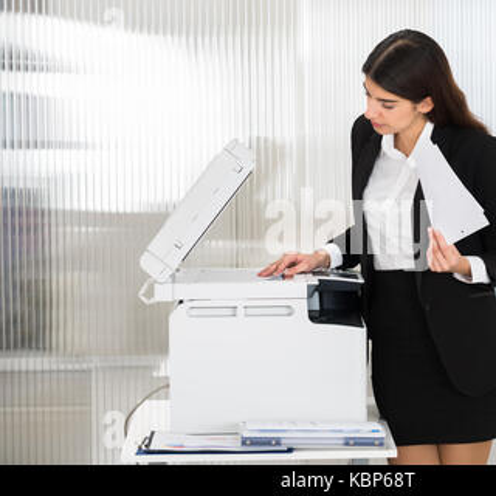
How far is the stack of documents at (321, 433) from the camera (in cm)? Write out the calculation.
Endpoints: (239, 436), (386, 434)
Actual size ~ 31.7 cm
Size in pixels = sqrt((386 - 239)**2 + (436 - 434)**2) = 147 px
Focal length ~ 1640 px
Distance = focal length * actual size / size in pixels = 1640 * 31.7 / 147 = 353.7 cm
